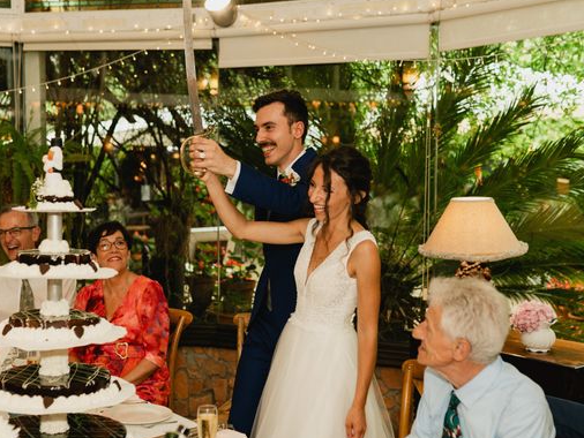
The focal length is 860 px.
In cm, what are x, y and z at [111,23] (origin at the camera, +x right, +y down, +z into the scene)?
(-111, -120, 531)

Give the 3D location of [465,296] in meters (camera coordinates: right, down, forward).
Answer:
(0.41, 0.18, 2.04)

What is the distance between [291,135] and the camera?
10.5 feet

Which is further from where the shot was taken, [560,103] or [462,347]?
[560,103]

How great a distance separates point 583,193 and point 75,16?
3.19 meters

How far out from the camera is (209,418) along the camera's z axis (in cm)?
208

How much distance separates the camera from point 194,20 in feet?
17.0

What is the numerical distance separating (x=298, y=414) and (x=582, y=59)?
2.31 meters

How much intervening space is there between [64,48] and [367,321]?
133 inches

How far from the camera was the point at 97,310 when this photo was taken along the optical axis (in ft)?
12.1

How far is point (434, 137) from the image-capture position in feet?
15.6

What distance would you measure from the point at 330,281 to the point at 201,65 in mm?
2697

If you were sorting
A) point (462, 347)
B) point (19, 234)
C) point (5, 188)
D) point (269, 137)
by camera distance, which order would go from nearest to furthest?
point (462, 347)
point (269, 137)
point (19, 234)
point (5, 188)

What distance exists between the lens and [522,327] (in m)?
3.76

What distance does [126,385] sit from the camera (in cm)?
226

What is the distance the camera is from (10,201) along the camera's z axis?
492 cm

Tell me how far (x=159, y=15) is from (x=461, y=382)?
148 inches

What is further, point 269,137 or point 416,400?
point 416,400

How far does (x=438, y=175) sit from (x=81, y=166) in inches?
88.2

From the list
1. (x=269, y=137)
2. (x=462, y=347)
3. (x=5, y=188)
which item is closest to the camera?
(x=462, y=347)

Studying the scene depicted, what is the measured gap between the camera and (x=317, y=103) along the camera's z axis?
198 inches

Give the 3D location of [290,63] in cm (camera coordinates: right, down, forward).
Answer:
(-1, -90, 500)

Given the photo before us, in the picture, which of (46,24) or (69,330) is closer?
(69,330)
